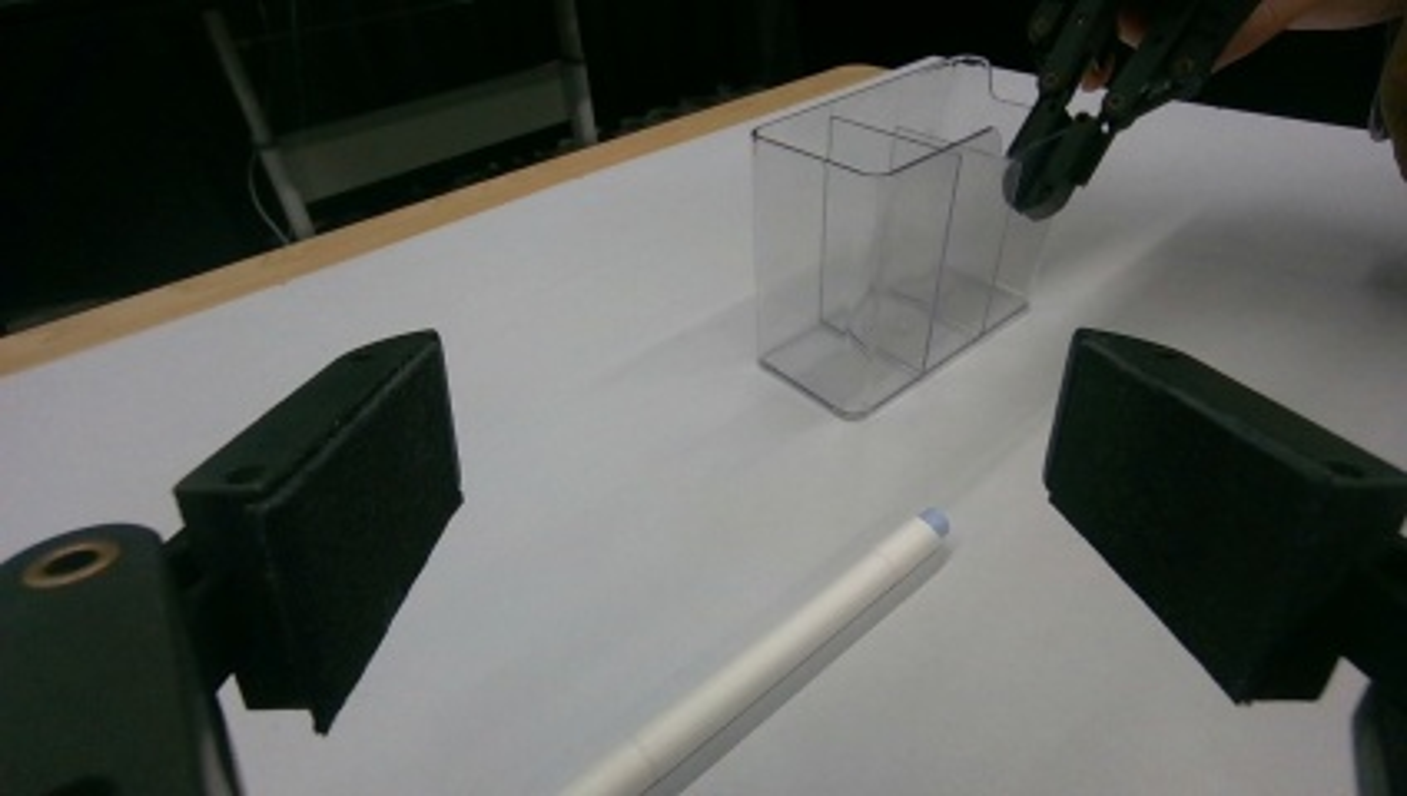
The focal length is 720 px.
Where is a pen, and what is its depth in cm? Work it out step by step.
Location: (781, 651)
Endpoints: (748, 652), (785, 699)
Size in the image = sqrt((785 - 748)^2 + (699 - 652)^2) = 60 px
True size ≈ 1.8 cm
Distance = focal length * true size / size in the image = 720 * 1.8 / 60 = 21.6 cm
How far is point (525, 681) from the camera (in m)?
0.21
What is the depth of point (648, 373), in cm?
32.8
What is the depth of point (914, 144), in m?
0.30
